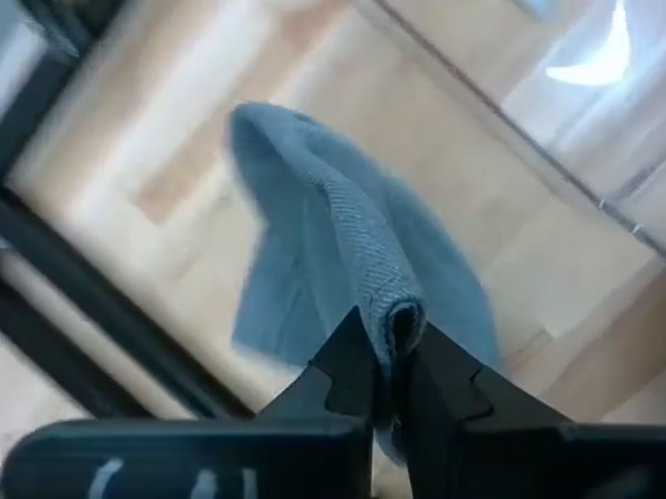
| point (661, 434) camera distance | 3.4 centimetres |
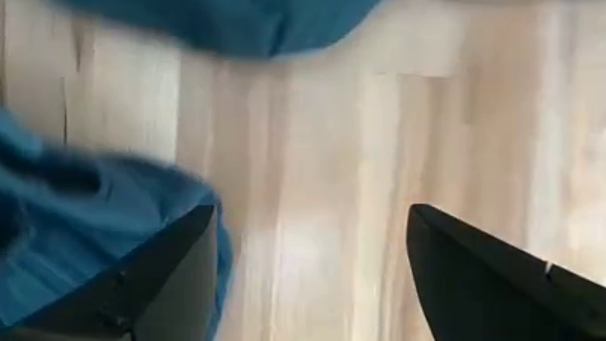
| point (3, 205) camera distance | 21.2 centimetres |
